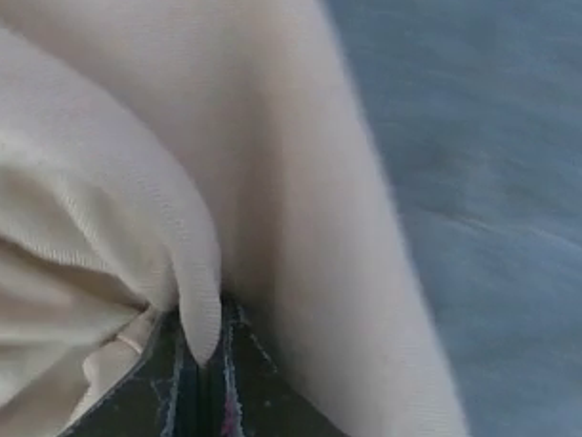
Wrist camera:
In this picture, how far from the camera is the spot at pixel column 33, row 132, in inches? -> It's roughly 5.1 inches from the lens.
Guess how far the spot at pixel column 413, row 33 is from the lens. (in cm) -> The spot at pixel column 413, row 33 sits about 15.4 centimeters away.
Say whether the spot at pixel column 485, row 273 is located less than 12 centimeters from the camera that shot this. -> no
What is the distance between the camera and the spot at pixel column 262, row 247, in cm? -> About 15.1 centimeters.
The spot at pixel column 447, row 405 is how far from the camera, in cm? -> It's 16.8 centimeters away.
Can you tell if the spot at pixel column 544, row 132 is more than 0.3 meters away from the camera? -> no
